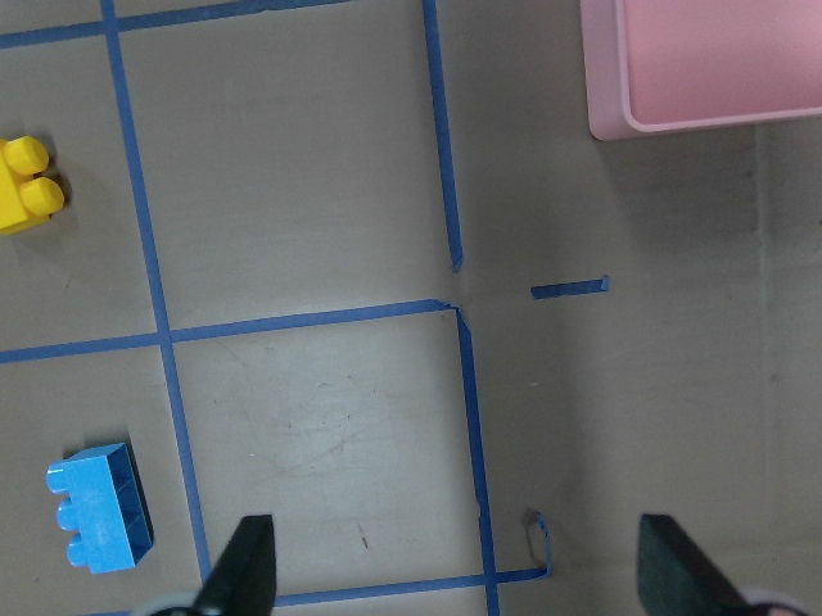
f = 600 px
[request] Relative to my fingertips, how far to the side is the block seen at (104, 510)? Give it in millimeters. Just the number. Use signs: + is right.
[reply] -257
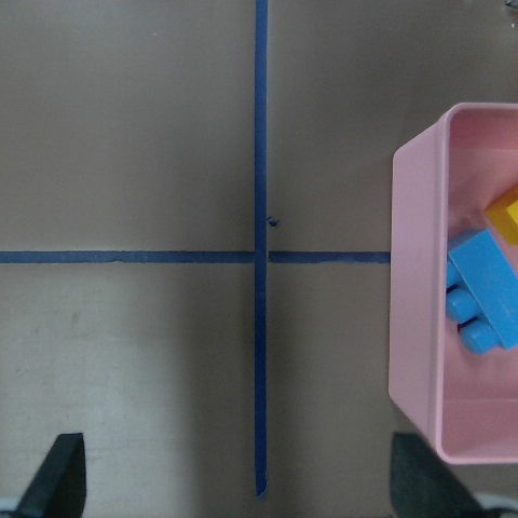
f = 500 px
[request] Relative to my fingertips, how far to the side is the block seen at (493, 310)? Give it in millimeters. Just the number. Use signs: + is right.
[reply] 232
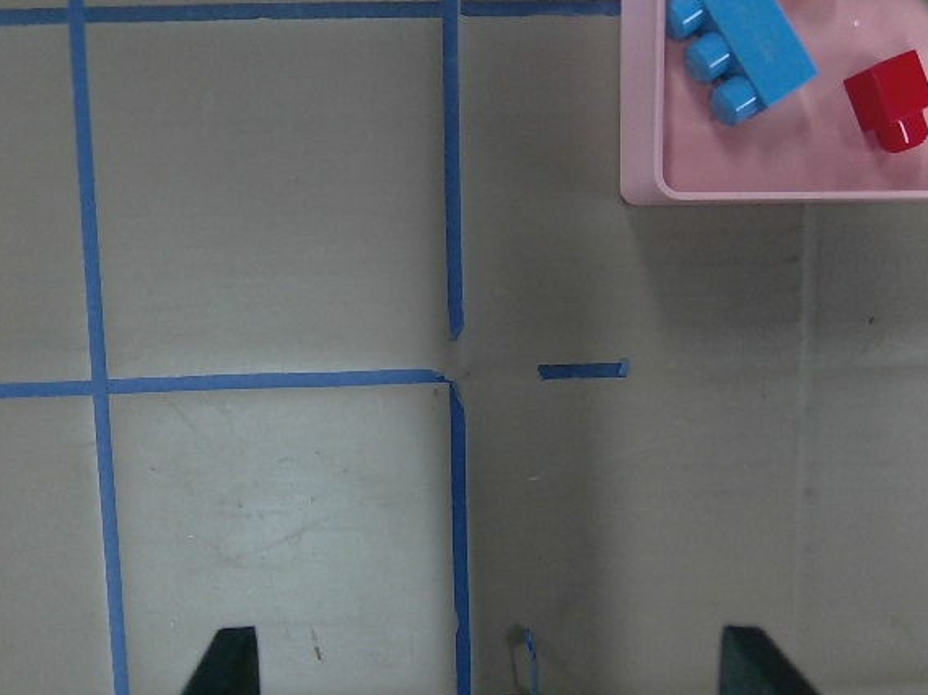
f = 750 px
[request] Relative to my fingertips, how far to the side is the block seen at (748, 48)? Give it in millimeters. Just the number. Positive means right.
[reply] 176
